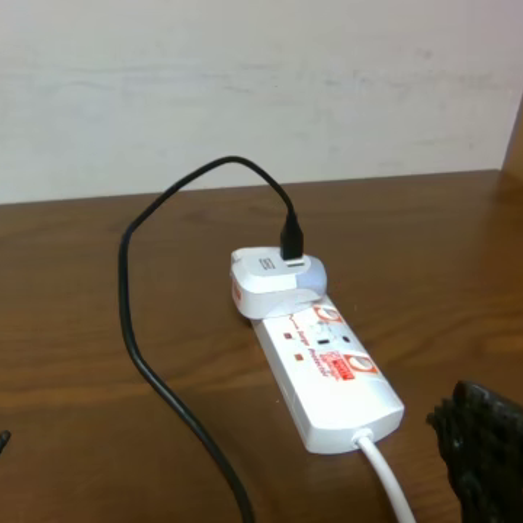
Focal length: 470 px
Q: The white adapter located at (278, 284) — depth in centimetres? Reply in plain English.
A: The white adapter located at (278, 284) sits 34.3 cm from the camera.
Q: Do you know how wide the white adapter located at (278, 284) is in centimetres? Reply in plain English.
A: The real-world width of the white adapter located at (278, 284) is close to 6.9 cm.
